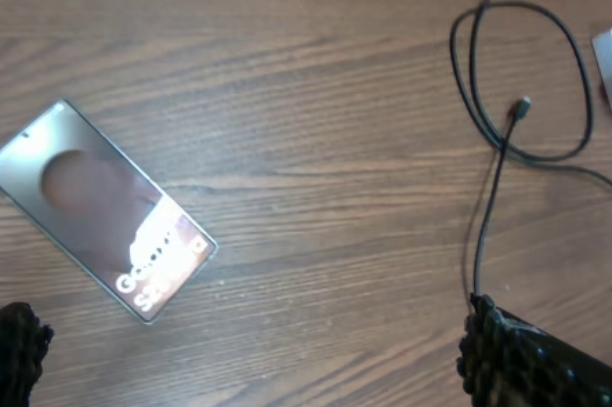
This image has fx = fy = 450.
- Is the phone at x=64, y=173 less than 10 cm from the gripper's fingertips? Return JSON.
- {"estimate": false}
